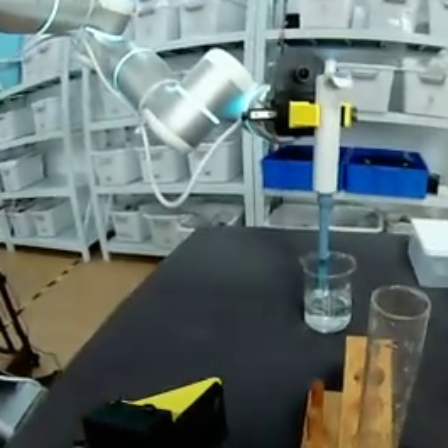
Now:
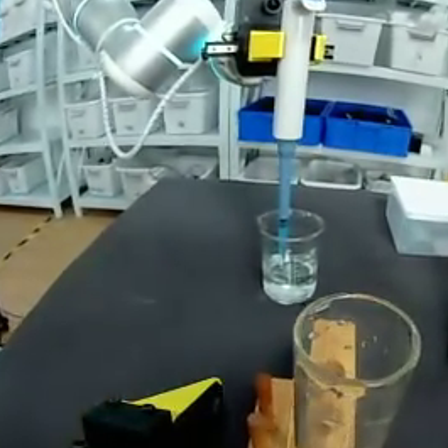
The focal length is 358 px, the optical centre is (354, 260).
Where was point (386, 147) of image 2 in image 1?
[405, 190]
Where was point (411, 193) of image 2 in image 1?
[429, 233]
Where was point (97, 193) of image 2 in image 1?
[124, 239]
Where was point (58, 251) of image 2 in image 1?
[87, 293]
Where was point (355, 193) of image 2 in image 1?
[379, 235]
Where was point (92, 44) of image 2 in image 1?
[133, 102]
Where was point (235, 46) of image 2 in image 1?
[275, 112]
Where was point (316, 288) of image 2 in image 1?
[351, 318]
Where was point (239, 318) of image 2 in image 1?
[285, 345]
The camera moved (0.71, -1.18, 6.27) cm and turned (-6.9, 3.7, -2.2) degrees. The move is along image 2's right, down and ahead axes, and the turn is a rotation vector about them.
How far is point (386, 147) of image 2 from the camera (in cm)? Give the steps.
In image 1: (405, 190)
Lens distortion: small
Without the rotation = (405, 190) rotated by (6.9, -3.7, 2.2) degrees = (386, 146)
Parallax in y = 146 - 147 = -1 px, too small to triangulate
Estimated depth ≈ 165.3 cm
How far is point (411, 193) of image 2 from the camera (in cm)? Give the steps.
In image 1: (429, 233)
Lens distortion: small
Without the rotation = (429, 233) rotated by (6.9, -3.7, 2.2) degrees = (408, 192)
Parallax in x = 408 - 411 = -3 px, too small to triangulate
Estimated depth ≈ 49.7 cm
